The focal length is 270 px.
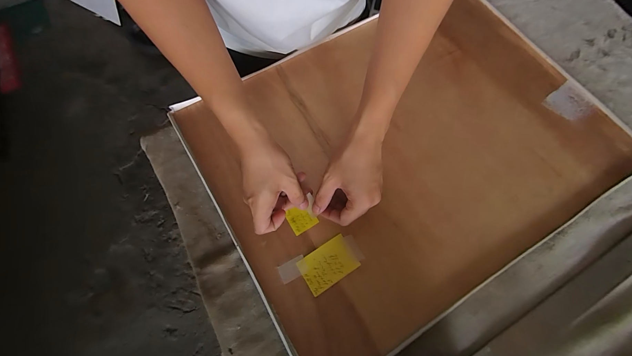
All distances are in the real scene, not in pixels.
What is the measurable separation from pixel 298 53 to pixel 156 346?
116.5 centimetres

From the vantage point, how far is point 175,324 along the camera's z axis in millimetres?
1028

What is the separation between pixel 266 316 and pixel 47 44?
2064 mm

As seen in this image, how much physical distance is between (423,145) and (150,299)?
44.64 inches

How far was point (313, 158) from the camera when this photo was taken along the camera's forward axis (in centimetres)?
41.8

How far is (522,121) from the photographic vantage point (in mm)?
436

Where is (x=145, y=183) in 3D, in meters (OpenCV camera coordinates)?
(-0.771, 0.026, 1.206)

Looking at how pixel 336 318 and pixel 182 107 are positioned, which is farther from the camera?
pixel 182 107

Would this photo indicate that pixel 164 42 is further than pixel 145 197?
No

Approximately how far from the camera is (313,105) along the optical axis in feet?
1.48

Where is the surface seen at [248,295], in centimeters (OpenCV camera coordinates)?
(-9.2, 15.9, 36.0)

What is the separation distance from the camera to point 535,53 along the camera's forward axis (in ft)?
1.55

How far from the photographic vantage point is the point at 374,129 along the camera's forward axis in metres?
0.32

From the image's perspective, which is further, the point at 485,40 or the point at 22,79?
the point at 22,79

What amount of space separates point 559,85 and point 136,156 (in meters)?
1.47

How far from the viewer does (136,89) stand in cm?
137.3

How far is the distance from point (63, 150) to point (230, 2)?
168.3cm

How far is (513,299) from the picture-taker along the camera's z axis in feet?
1.16

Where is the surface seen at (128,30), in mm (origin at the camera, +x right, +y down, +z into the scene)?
(-1019, -798, 1445)

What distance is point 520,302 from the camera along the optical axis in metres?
0.35

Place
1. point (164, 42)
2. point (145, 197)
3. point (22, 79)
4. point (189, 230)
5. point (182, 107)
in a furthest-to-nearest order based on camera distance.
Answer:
1. point (22, 79)
2. point (145, 197)
3. point (182, 107)
4. point (189, 230)
5. point (164, 42)

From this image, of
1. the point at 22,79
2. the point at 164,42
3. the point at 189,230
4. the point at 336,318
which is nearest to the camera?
the point at 164,42

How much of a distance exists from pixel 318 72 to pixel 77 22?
1.87 metres
